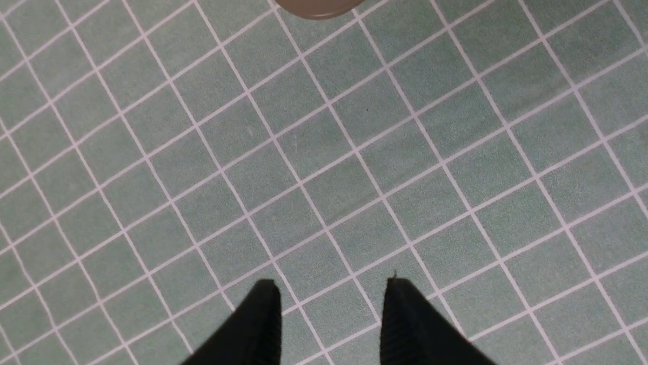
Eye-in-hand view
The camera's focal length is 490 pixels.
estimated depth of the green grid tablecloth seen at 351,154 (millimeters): 353
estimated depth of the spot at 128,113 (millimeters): 381
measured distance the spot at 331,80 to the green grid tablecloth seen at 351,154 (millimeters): 54
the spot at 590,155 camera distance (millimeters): 326
